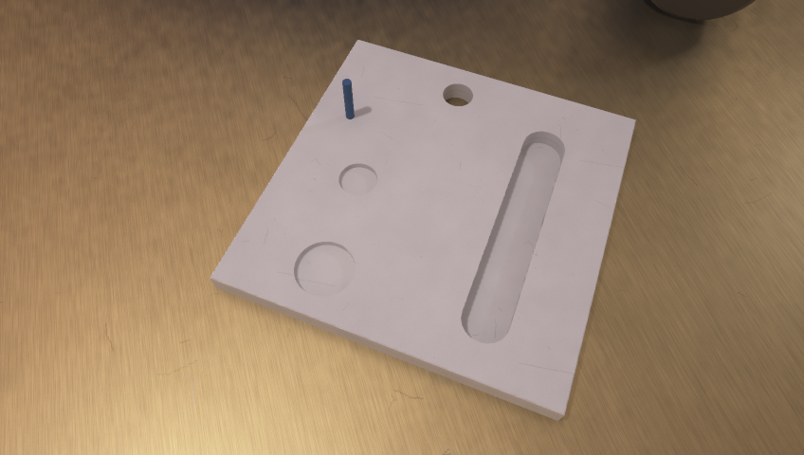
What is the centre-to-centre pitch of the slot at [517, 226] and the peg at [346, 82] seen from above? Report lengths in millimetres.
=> around 109 mm
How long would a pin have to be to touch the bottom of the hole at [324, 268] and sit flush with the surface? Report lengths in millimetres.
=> around 3 mm
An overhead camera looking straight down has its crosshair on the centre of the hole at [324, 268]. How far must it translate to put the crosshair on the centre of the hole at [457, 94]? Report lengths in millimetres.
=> around 127 mm
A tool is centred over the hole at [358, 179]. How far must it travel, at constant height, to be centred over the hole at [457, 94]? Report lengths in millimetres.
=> around 79 mm
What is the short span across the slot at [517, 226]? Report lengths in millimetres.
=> around 22 mm
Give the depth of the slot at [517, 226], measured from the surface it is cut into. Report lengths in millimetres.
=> around 10 mm
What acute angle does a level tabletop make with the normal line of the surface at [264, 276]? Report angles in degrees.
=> around 90 deg
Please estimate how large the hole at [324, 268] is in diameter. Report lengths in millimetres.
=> around 28 mm
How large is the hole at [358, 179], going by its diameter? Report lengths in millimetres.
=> around 20 mm
